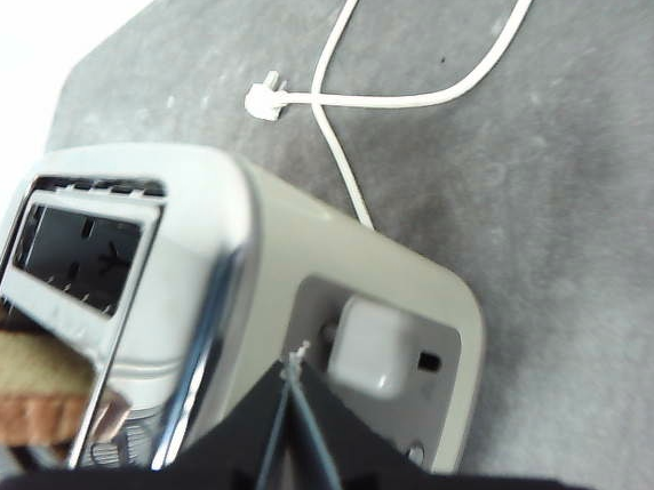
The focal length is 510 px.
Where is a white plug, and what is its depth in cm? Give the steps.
Location: (263, 103)
Opposite edges: (255, 117), (278, 79)
Size in the image = √((278 − 255)² + (117 − 79)²) = 44 px
Physical size ≈ 4.1 cm
Depth = focal length × physical size / size in the image = 510 × 4.1 / 44 = 47.5 cm
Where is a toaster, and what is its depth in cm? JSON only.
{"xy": [172, 260], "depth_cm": 17.0}
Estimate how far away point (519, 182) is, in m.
0.289
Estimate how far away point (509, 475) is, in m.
0.251
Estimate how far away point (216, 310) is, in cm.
15.3
